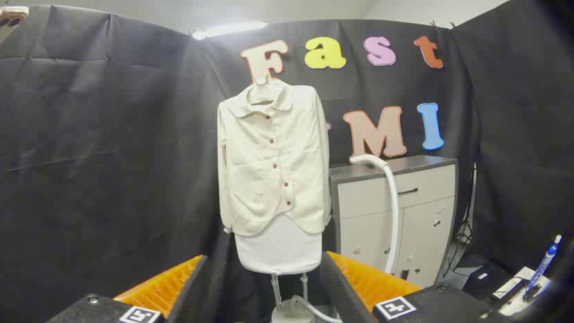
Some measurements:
Query: I need the actual distance from the point at (103,238) to the point at (105,147), not the on-screen one. Answer in centimetres. Just the number.
Result: 33.8
Query: What is the direct line distance between the cream button-front shirt located at (273,159) and the white steamer hose located at (395,208) (centimetres)? Just the number.
Result: 47.8
Query: Work out which of the white steamer hose located at (395,208) and the point at (393,161) is closer to the camera.
Result: white steamer hose located at (395,208)
